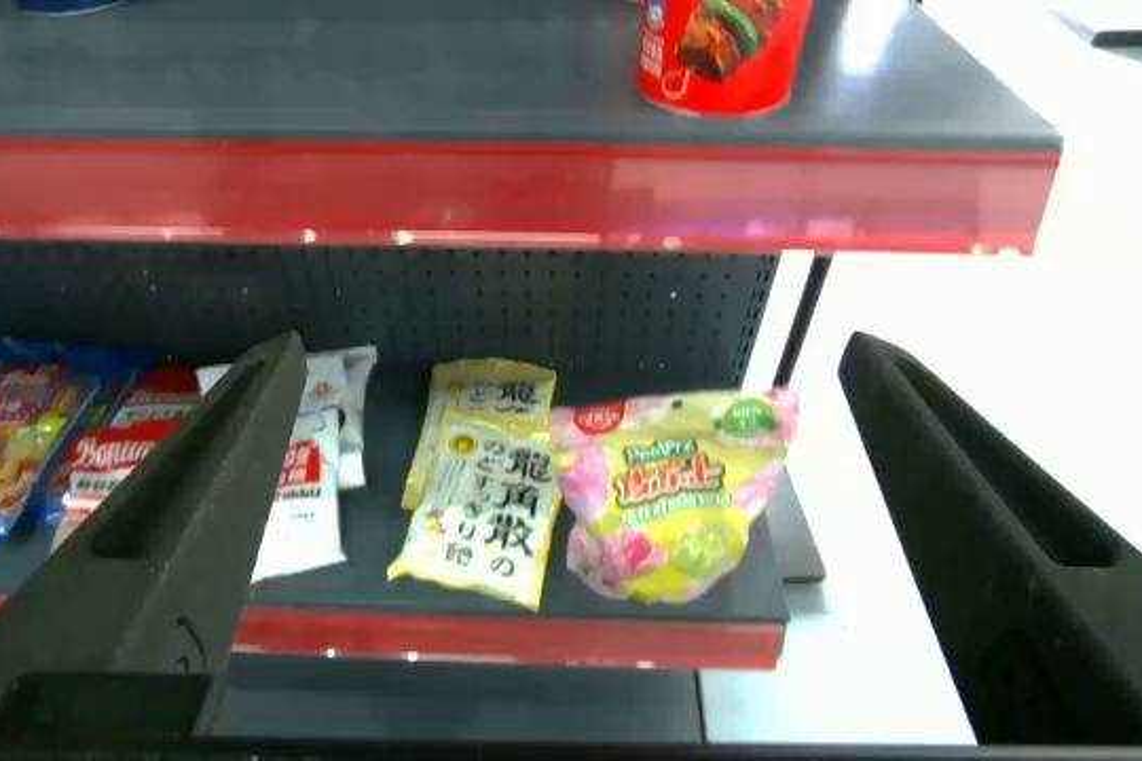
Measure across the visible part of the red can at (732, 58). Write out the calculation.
Physical size ≈ 6.1 cm
Opposite edges: (639, 58), (798, 58)
Size in the image = 798 - 639 = 159 px
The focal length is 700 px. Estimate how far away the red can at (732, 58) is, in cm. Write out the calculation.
Depth = focal length · physical size / size in the image = 700 · 6.1 / 159 = 26.9 cm
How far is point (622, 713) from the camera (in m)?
0.917
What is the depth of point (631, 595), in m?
0.584
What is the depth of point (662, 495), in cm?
52.1
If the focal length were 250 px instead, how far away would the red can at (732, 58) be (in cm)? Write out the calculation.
Depth = focal length · physical size / size in the image = 250 · 6.1 / 159 = 9.6 cm
